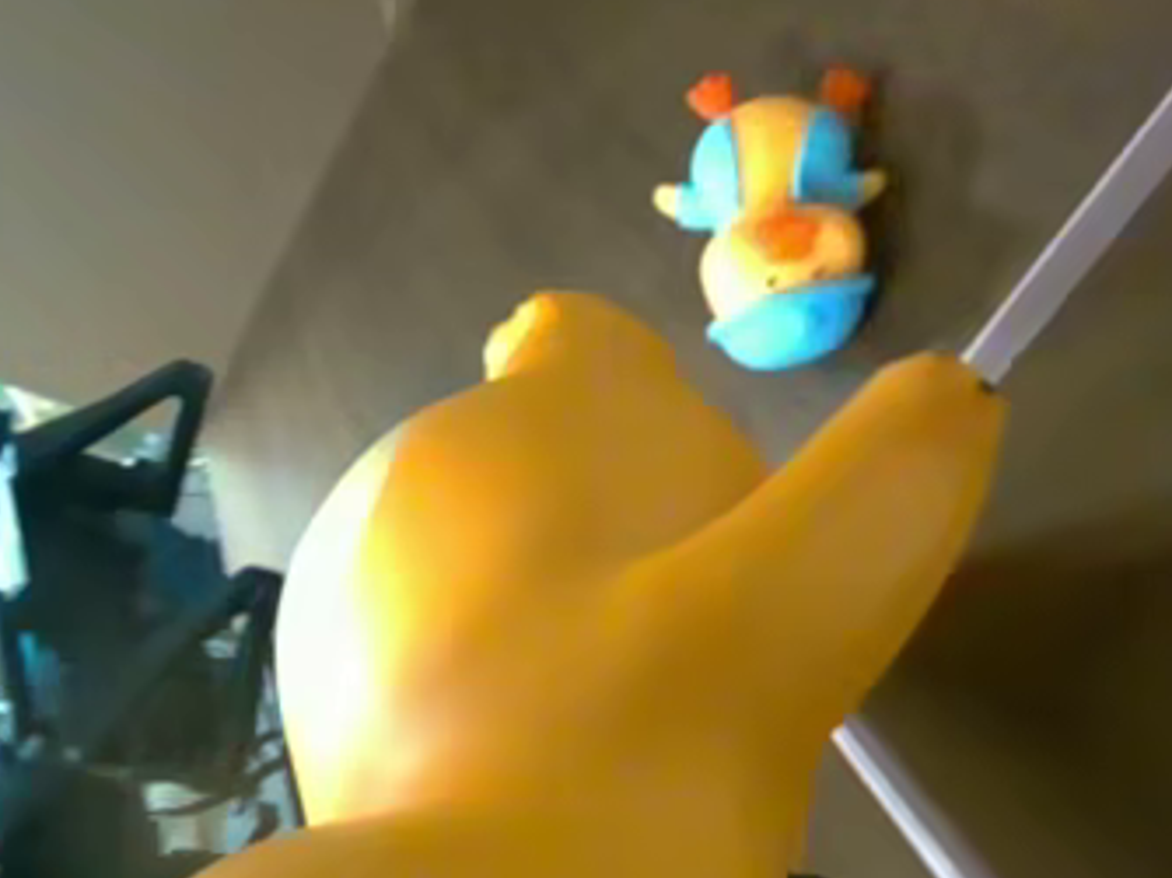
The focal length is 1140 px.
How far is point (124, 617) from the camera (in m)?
0.391
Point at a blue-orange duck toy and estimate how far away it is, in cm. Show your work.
Location: (774, 194)
Edge pixels: (764, 100), (779, 369)
Size in the image = √((779 − 764)² + (369 − 100)²) = 269 px
Real size ≈ 9.6 cm
Depth = focal length × real size ÷ size in the image = 1140 × 9.6 ÷ 269 = 40.7 cm
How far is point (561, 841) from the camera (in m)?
0.077
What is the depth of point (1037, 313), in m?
0.224
